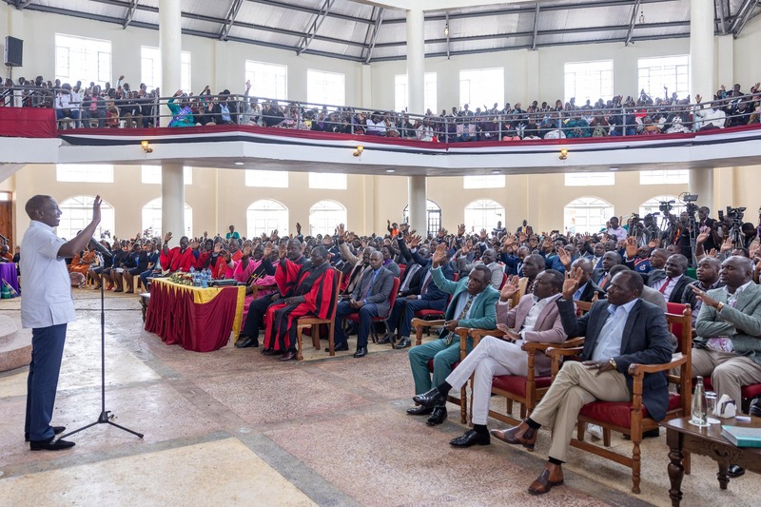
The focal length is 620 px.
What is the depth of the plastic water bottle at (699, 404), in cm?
349.4
